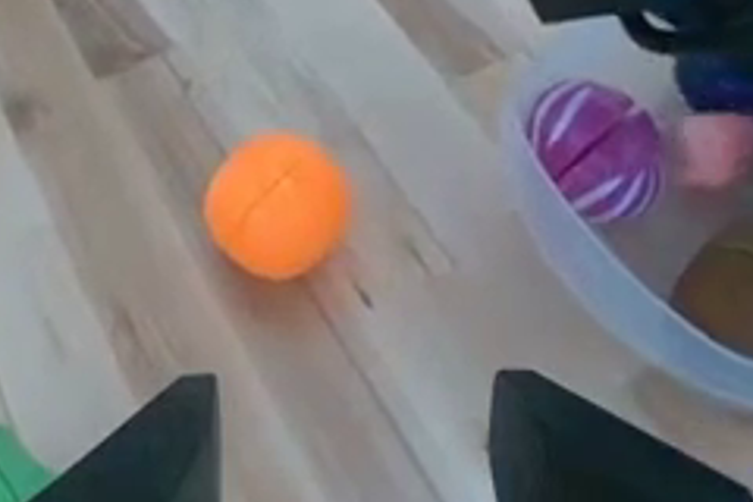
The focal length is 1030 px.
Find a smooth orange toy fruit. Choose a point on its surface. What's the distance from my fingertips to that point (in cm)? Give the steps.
Where the fingertips would meet: at (360, 410), depth ≈ 10.9 cm
Smooth orange toy fruit: at (280, 202), depth ≈ 36.1 cm
Forward = object depth − fingertip depth = 36.1 − 10.9 = 25.2 cm
Right of the fingertips ≈ -0.4 cm
Down from the fingertips ≈ -3.0 cm
Distance = √(forward² + right² + down²) = √(25.2² + (-0.4)² + (-3.0)²) = 25.4 cm
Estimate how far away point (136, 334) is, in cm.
39.2
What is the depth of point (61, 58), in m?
0.474
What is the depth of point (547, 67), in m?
0.389
